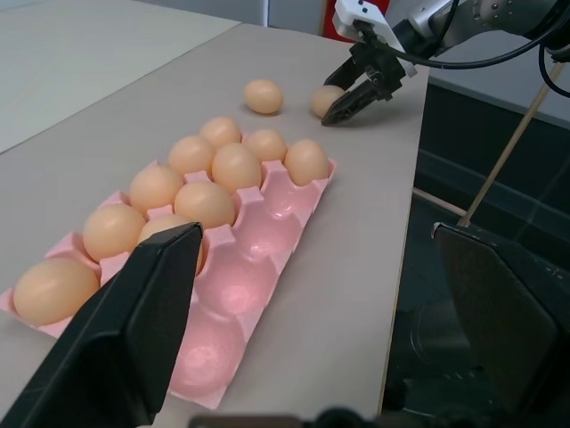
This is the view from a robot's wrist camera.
How much extra depth does point (383, 142) have over point (306, 370)? 191 mm
what is distance of point (334, 311) to the camera 221 mm
Quick one: point (99, 103) or point (147, 273), which is farther out from the camera? point (99, 103)
So how far is point (334, 311) from point (383, 142)? 226 mm
